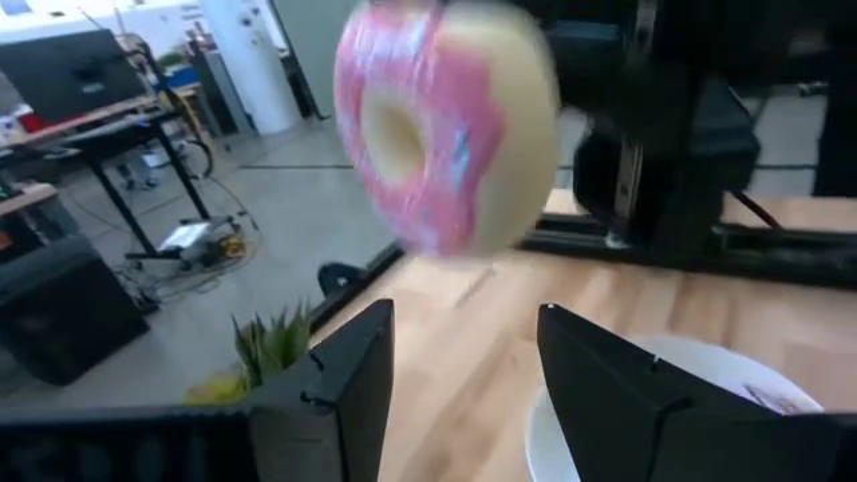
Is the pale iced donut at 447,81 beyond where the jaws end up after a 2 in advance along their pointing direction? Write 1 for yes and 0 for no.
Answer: 0
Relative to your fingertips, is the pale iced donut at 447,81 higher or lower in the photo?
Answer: higher
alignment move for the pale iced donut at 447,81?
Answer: left 0.3 in, then up 2.3 in
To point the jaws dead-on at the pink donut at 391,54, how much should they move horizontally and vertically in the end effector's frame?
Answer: left 0.8 in, then up 2.5 in
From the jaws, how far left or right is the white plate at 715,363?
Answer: right 9.4 in
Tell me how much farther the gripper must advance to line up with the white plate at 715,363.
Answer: 8.9 in
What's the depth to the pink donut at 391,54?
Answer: 4.6 in
